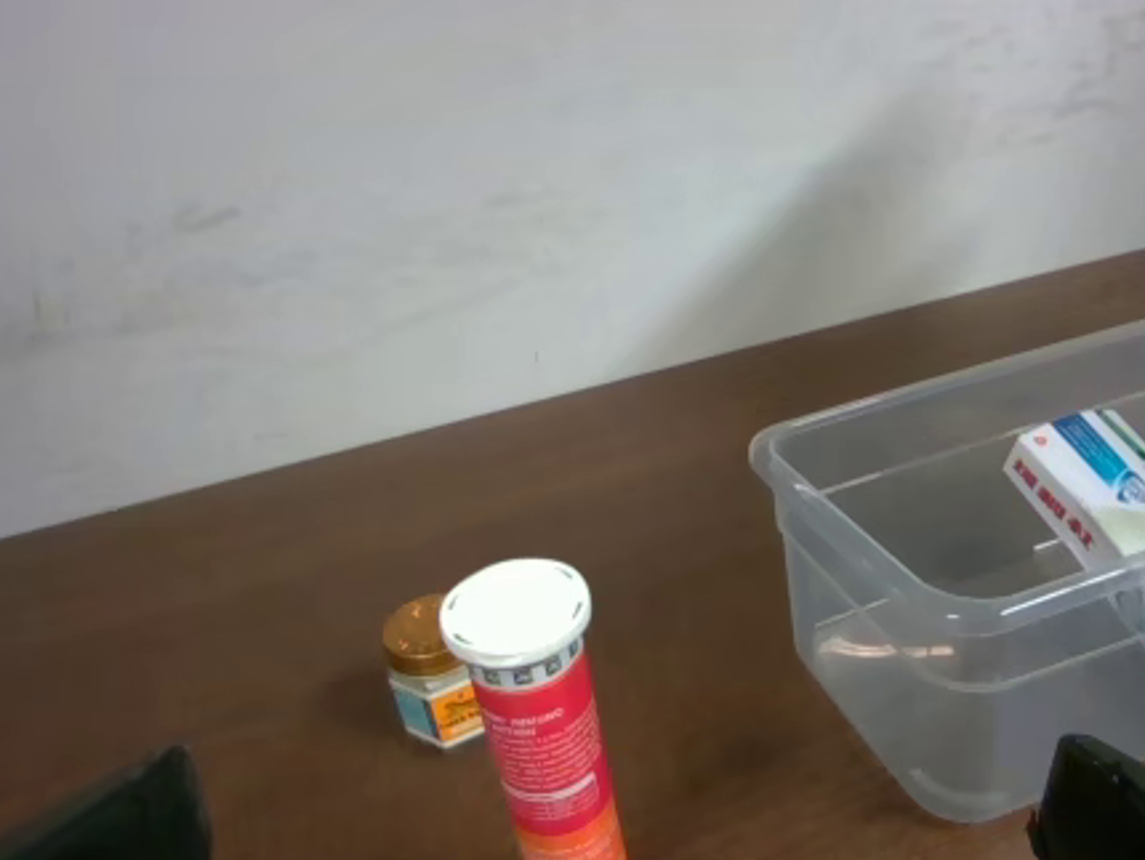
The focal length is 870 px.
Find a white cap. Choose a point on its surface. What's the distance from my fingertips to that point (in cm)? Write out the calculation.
Where the fingertips would meet: pixel (621, 787), depth: about 9.5 cm
White cap: pixel (512, 613), depth: about 18.3 cm
Ahead = object depth - fingertip depth = 18.3 - 9.5 = 8.8 cm
Right of the fingertips: about -2.4 cm
Down from the fingertips: about -0.6 cm
Distance = sqrt(ahead^2 + right^2 + down^2) = sqrt(8.8^2 + (-2.4)^2 + (-0.6)^2) = 9.1 cm
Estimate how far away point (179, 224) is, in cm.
52.6
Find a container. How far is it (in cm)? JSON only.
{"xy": [975, 653], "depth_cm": 24.5}
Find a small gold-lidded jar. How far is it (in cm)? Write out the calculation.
Position in the image: (430, 677)
Opposite edges: (404, 606), (451, 747)
Apparent size = sqrt((451 - 404)^2 + (747 - 606)^2) = 149 px
Physical size: about 6.0 cm
Distance from the camera = focal length * physical size / apparent size = 870 * 6.0 / 149 = 35.0 cm
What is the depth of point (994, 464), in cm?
36.7
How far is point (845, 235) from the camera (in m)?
0.67
